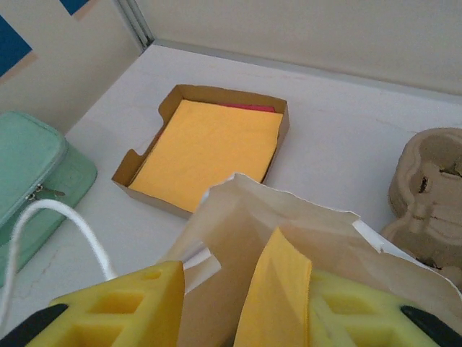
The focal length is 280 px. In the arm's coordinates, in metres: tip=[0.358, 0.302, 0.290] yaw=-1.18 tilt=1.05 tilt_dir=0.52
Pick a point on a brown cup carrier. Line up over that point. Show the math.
Brown cup carrier: at (426, 187)
Spot straight below the gripper: (285, 331)
Error right in the picture ~ 0.171 m
Error up in the picture ~ 0.137 m
Picture right, in the arm's axes = (cos(yaw), sin(yaw)) = (cos(-1.18), sin(-1.18)) = (0.381, -0.925)
Picture up, in the arm's axes = (-sin(yaw), cos(yaw)) = (0.925, 0.381)
Move = error right * picture right + error up * picture up = 0.171 * (0.381, -0.925) + 0.137 * (0.925, 0.381) = (0.192, -0.106) m
Target = tip + move = (0.358, 0.302) + (0.192, -0.106) = (0.550, 0.196) m
Length of the move = sqrt(0.192**2 + (-0.106)**2) = 0.219 m
Already lined up (within 0.02 m)? 0.219 >= 0.02, so no
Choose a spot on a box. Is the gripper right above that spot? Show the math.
Box: at (215, 95)
Spot straight below the gripper: (285, 331)
Error right in the picture ~ -0.083 m
Error up in the picture ~ 0.350 m
Picture right, in the arm's axes = (cos(yaw), sin(yaw)) = (cos(-1.18), sin(-1.18)) = (0.381, -0.925)
Picture up, in the arm's axes = (-sin(yaw), cos(yaw)) = (0.925, 0.381)
Move = error right * picture right + error up * picture up = -0.083 * (0.381, -0.925) + 0.350 * (0.925, 0.381) = (0.292, 0.210) m
Target = tip + move = (0.358, 0.302) + (0.292, 0.210) = (0.650, 0.512) m
Length of the move = sqrt(0.292**2 + 0.210**2) = 0.360 m
Lined up (within 0.02 m)? 0.360 >= 0.02, so no
